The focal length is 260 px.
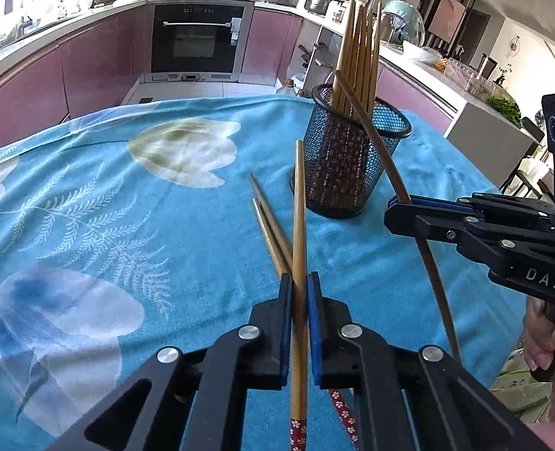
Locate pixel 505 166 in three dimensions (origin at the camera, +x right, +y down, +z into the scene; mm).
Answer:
(929, -232, 755)

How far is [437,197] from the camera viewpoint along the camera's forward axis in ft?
0.98

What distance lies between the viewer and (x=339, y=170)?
0.675ft

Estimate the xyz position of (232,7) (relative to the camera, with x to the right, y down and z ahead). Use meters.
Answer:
(-0.404, -1.736, 1.553)

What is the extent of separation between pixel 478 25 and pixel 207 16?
3938 millimetres

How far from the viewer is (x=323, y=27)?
128.2 cm

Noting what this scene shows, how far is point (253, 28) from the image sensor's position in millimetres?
1742

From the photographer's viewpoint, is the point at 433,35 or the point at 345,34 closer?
the point at 345,34

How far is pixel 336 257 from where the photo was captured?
8.25 inches

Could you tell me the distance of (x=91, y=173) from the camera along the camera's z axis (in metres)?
0.21

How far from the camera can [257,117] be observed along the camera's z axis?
322mm

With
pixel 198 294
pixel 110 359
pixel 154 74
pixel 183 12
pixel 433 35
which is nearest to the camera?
pixel 110 359

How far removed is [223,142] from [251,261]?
152 mm

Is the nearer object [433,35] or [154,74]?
[154,74]

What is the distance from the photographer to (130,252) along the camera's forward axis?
17.4 cm

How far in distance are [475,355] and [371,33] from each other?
0.32m

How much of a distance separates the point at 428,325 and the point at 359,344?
15.1cm

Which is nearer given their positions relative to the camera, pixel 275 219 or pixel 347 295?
pixel 347 295

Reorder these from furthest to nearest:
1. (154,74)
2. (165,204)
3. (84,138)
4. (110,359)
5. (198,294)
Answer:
(154,74), (84,138), (165,204), (198,294), (110,359)

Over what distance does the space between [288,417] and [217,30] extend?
7.818ft

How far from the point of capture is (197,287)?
171 millimetres

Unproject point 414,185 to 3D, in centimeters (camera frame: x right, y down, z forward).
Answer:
(17.7, -5.1, 30.6)

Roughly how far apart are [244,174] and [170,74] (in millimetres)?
2293
